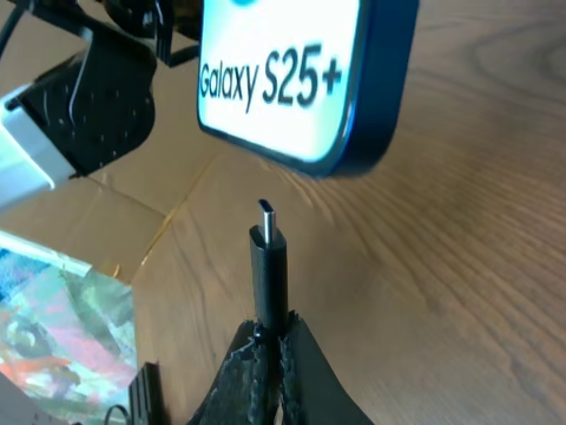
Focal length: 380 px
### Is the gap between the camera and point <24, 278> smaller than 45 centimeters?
No

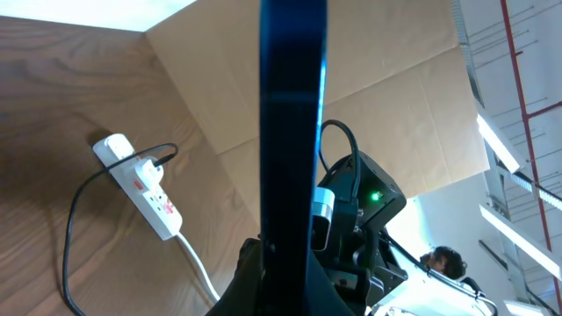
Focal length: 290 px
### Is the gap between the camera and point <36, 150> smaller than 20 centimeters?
No

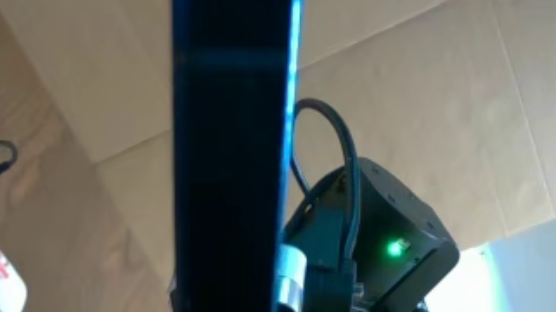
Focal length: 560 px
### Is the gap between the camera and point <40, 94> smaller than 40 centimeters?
No

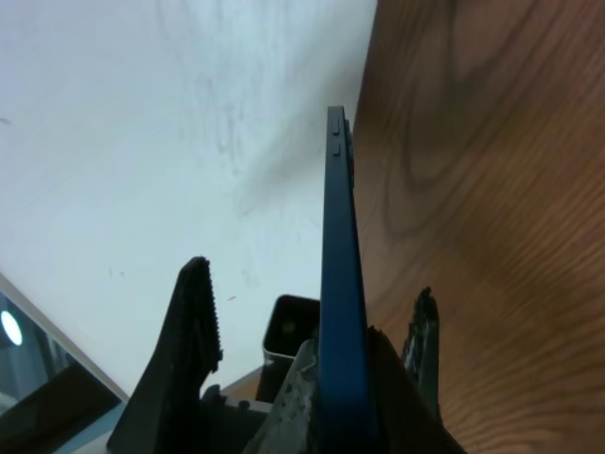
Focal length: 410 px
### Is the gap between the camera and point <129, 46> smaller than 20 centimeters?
No

